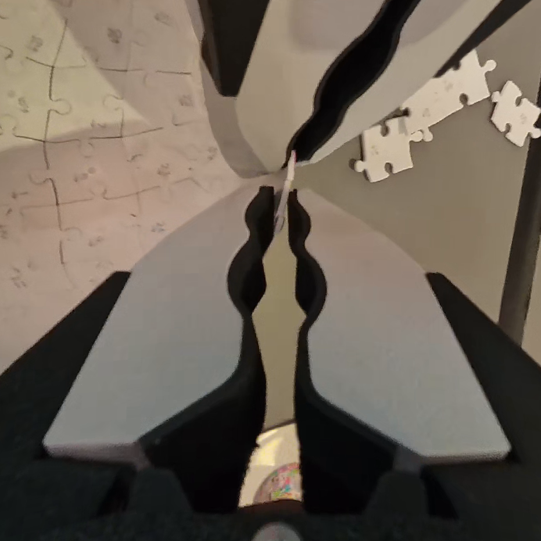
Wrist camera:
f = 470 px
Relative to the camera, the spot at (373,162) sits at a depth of 23cm.
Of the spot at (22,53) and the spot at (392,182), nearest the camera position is the spot at (22,53).
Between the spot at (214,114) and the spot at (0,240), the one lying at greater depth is the spot at (0,240).
